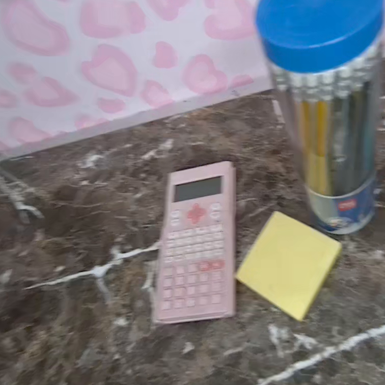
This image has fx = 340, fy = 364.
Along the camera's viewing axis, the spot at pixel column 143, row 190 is 449 millimetres out.
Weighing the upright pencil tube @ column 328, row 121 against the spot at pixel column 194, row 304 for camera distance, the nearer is the upright pencil tube @ column 328, row 121.
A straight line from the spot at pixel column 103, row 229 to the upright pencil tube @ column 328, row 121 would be 323 millimetres long.
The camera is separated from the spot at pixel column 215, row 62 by 469 millimetres.
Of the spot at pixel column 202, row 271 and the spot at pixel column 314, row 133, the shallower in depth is the spot at pixel column 314, row 133.
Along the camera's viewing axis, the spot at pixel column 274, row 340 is 292 millimetres out.
